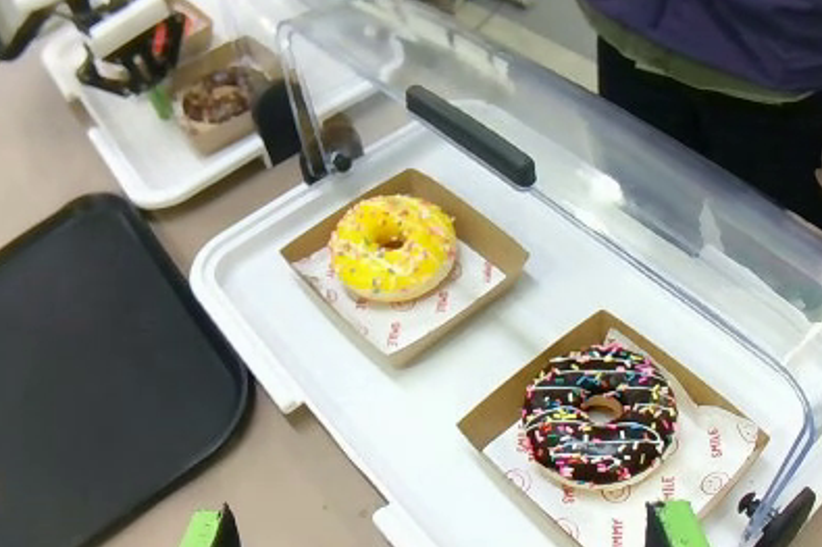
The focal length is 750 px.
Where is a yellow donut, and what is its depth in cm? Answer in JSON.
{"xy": [394, 242], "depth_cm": 55.5}
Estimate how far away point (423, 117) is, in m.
0.388
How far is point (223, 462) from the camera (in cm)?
47.8
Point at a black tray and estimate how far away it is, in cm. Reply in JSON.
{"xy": [80, 383], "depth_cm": 52.8}
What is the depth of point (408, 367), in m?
0.510
